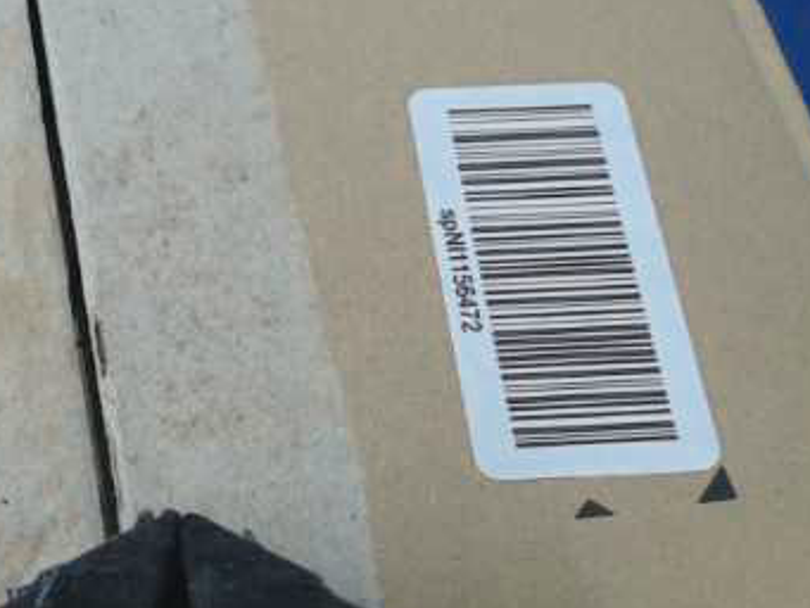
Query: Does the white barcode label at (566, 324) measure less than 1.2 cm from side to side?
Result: Nope
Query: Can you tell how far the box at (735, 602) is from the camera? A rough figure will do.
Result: ~16 cm
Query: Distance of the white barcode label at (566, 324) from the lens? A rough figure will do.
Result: ~17 cm
